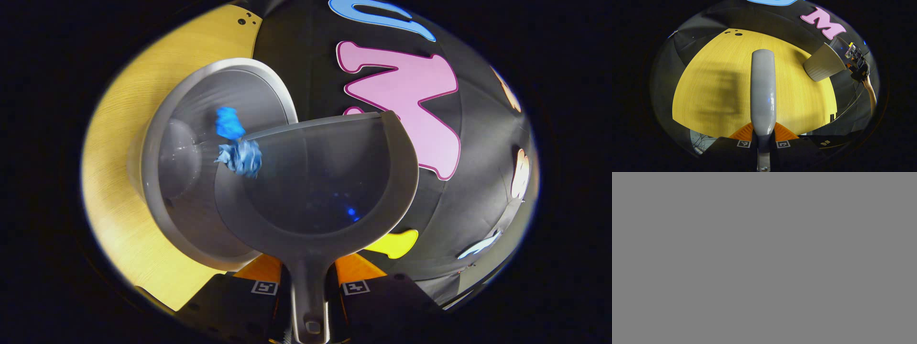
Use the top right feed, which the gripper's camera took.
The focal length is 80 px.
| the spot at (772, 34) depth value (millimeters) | 478 |
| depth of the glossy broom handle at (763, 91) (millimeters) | 106 |
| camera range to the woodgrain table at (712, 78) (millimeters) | 221 |
